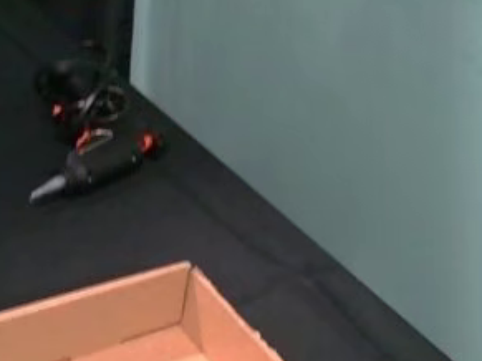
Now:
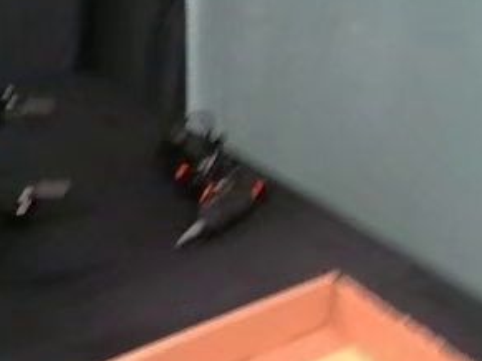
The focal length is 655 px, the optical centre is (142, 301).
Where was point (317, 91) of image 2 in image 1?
[268, 38]
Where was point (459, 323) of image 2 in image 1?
[347, 336]
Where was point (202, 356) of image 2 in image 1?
out of view
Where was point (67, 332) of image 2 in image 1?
out of view
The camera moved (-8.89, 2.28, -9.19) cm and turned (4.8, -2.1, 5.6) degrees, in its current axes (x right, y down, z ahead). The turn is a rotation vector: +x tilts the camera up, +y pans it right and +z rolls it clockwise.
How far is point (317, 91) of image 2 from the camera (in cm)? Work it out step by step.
In image 1: (268, 38)
Lens distortion: small
With the camera's turn undone = (268, 38) rotated by (-4.8, 2.1, -5.6) degrees = (266, 86)
Disparity in x = 266 - 317 = -51 px
Pixels from centre = 266 - 142 = 124 px
Depth = (focal length * move right - pixels from centre * move ahead) / disparity = (655 * (-8.89) - 124 * (-9.19)) / (-51) = (-5822.95 - (-1139.56)) / (-51) = -4683.39 / (-51) = 91.8 cm
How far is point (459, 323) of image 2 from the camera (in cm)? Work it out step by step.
In image 1: (347, 336)
Lens distortion: small
With the camera's turn undone = (347, 336) rotated by (-4.8, 2.1, -5.6) degrees = (380, 370)
Disparity in x = 380 - 459 = -79 px
Pixels from centre = 380 - 142 = 238 px
Depth = (focal length * move right - pixels from centre * move ahead) / disparity = (655 * (-8.89) - 238 * (-9.19)) / (-79) = (-5822.95 - (-2187.22)) / (-79) = -3635.73 / (-79) = 46.0 cm
